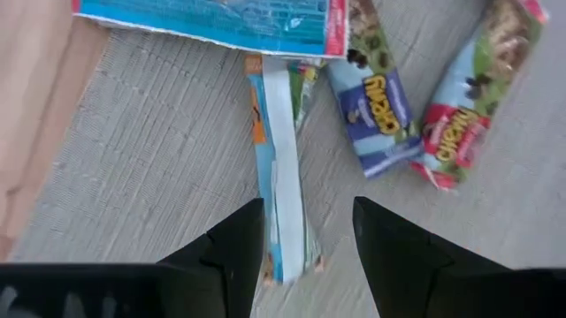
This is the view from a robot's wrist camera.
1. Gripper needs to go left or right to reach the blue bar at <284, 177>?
left
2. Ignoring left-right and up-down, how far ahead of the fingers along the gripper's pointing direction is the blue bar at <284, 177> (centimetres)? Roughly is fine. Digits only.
5
